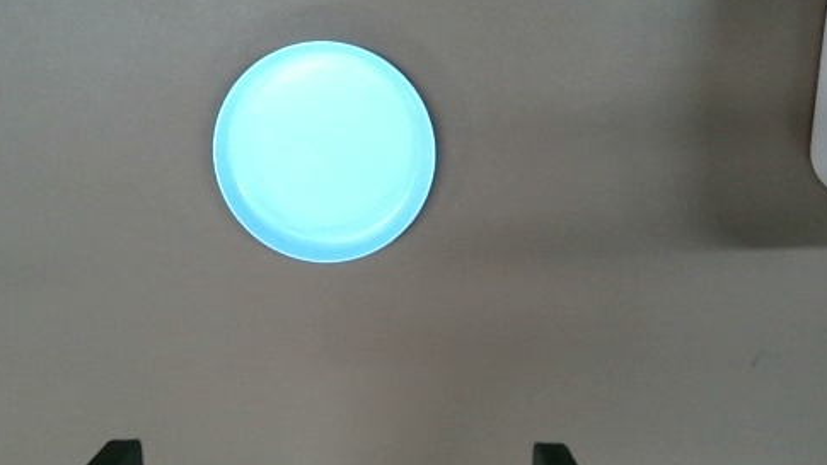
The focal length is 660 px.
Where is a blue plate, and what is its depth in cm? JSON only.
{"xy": [324, 152], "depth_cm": 56.5}
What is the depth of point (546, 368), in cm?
61.4
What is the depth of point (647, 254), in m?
0.584
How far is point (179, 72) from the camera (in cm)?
55.3
